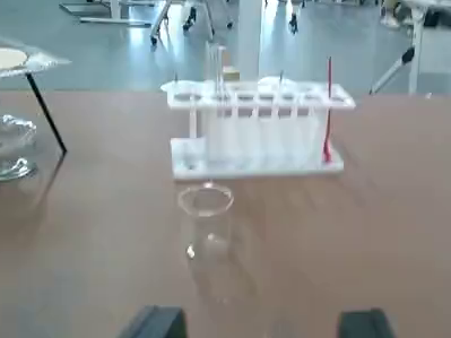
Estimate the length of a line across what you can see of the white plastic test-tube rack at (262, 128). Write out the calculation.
True size ≈ 11.8 cm
Edge pixels: (257, 82), (260, 175)
Size in the image = √((260 − 257)² + (175 − 82)²) = 93 px
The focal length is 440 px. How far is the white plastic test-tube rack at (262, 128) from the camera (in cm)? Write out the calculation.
Distance from the camera = focal length × true size ÷ size in the image = 440 × 11.8 ÷ 93 = 55.8 cm
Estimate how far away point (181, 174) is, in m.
0.53
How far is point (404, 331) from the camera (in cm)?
36.3
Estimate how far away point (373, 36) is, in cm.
486.9
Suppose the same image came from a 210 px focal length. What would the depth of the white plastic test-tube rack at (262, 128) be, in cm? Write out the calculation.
Distance from the camera = focal length × true size ÷ size in the image = 210 × 11.8 ÷ 93 = 26.6 cm
